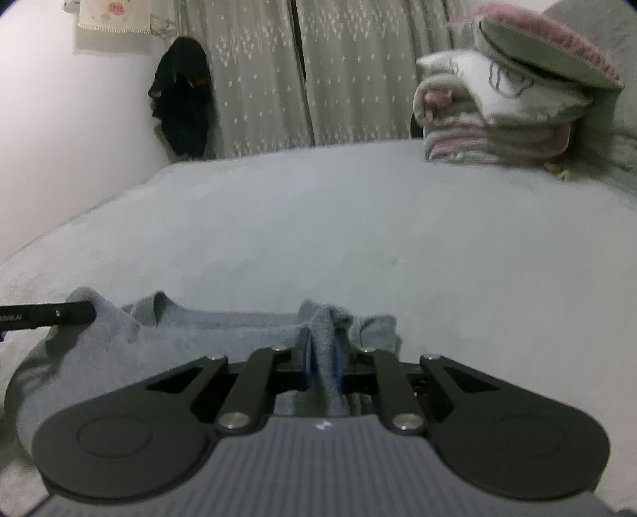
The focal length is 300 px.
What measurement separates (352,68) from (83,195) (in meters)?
2.223

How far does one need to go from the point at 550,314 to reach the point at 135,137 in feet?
8.739

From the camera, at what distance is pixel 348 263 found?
0.317 m

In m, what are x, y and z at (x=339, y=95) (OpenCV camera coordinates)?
(0.147, -1.338, 2.079)

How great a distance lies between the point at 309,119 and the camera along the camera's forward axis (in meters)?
2.227

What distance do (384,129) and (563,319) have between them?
226.8 centimetres

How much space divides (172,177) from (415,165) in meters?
1.161

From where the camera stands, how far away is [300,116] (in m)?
2.231

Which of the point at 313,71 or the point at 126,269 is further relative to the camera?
the point at 313,71

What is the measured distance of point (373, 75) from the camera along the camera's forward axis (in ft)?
6.382

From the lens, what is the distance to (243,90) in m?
2.186

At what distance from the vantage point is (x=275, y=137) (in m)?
2.351

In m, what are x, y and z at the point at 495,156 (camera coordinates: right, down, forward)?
(0.478, -0.293, 0.669)

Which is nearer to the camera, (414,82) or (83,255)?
(83,255)

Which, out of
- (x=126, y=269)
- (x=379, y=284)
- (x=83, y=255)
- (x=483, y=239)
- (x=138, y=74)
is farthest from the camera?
(x=138, y=74)

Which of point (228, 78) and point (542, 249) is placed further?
point (228, 78)

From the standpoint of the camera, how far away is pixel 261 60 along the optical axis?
2033 millimetres

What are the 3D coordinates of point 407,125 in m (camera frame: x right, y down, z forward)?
(0.679, -1.085, 2.078)

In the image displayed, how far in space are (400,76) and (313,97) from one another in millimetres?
729

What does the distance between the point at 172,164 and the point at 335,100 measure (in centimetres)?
153.7

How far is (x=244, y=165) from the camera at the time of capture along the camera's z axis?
47.90 inches

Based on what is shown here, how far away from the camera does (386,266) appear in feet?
0.982

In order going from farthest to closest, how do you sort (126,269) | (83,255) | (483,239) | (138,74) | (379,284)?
1. (138,74)
2. (83,255)
3. (126,269)
4. (483,239)
5. (379,284)
